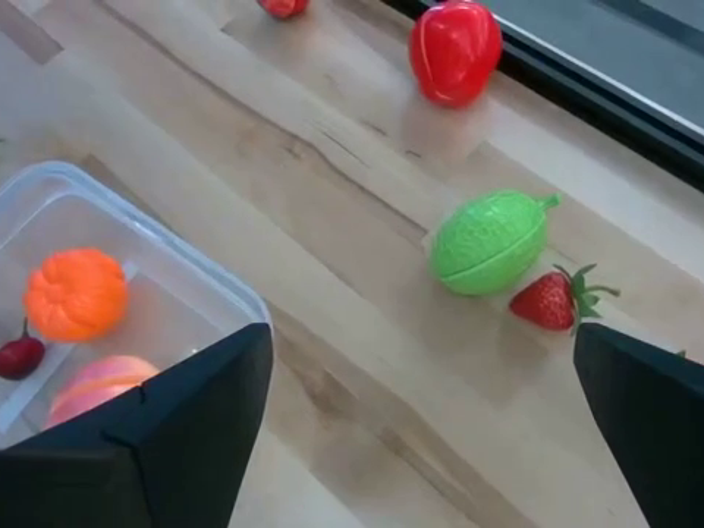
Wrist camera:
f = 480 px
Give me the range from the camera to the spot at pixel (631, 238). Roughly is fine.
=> The camera is 27 cm from the spot at pixel (631, 238).
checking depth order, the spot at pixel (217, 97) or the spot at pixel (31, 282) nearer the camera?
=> The spot at pixel (31, 282), by the look of it.
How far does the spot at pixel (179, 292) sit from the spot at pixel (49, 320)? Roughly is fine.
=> 7 cm or so.
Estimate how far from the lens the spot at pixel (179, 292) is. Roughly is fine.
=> Estimated at 30 cm.
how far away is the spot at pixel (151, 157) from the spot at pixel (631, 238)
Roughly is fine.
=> Best guess: 32 cm.
